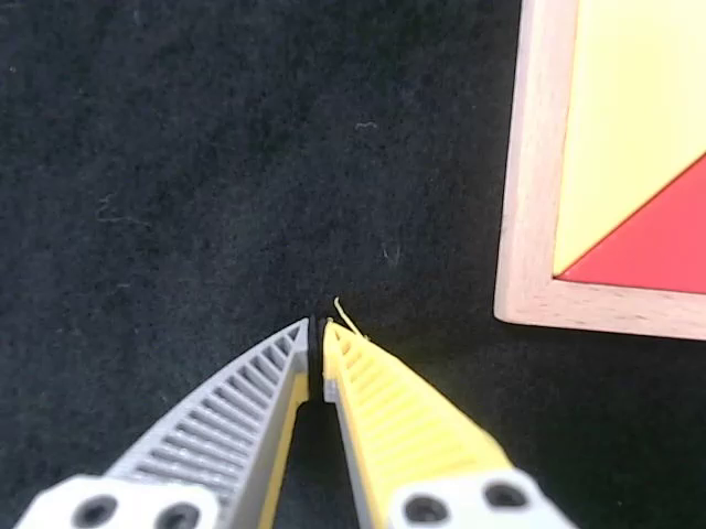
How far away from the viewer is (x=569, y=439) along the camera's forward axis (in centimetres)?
14.1

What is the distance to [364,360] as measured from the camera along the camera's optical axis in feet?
0.38

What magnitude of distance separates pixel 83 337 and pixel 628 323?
15.1 centimetres

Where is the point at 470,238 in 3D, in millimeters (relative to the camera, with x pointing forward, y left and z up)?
(141, -36, 5)

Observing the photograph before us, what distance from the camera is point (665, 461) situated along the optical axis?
0.14 m

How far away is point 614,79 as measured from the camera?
128mm

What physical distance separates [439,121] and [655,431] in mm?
105

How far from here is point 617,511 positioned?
14.1 centimetres

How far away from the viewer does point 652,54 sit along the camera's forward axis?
0.13 metres

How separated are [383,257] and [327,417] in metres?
0.05

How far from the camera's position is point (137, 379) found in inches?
5.80

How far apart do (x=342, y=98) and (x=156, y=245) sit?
0.221 feet

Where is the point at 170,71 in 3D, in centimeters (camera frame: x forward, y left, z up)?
(14.2, 4.8, 5.3)

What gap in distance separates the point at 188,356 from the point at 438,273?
0.08 m

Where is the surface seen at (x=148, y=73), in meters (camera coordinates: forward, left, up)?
(0.142, 0.054, 0.052)

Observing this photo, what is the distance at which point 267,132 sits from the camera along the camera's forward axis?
0.14 metres

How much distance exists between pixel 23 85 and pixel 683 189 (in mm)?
182

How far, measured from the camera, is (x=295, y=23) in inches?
5.48
